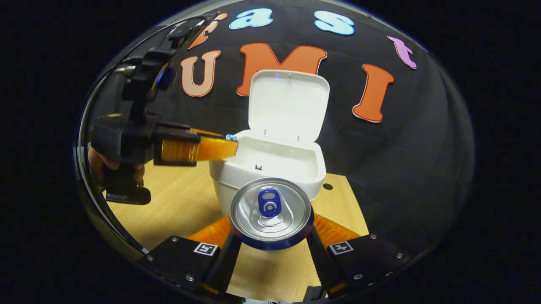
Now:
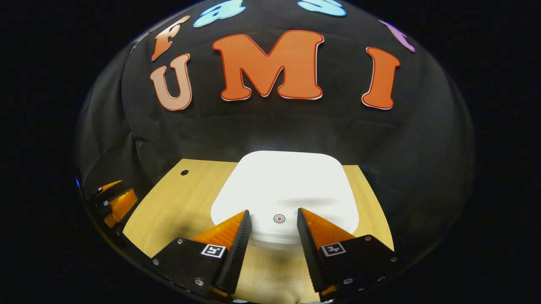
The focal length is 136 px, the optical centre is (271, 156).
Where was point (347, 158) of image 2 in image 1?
[335, 167]
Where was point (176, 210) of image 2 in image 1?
[167, 181]
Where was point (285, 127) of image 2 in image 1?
hidden
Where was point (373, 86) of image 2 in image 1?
[364, 99]
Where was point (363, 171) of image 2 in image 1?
[350, 182]
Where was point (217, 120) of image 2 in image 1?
[227, 111]
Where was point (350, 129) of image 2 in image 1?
[339, 136]
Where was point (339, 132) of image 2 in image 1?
[328, 137]
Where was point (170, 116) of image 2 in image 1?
[187, 100]
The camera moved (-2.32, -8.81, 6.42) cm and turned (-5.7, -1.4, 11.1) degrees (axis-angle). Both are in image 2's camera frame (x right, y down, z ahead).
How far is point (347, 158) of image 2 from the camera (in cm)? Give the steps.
In image 1: (335, 167)
Lens distortion: too large to triangulate
Depth ≈ 54.8 cm
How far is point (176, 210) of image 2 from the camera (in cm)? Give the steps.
In image 1: (167, 181)
Lens distortion: too large to triangulate
Depth ≈ 41.4 cm
